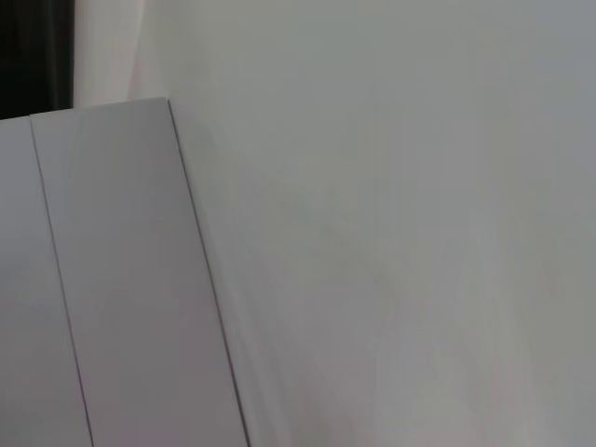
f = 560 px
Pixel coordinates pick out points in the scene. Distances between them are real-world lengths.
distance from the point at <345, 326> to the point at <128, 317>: 47.6 cm
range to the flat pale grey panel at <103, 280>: 99.3 cm
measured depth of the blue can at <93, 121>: no blue can visible
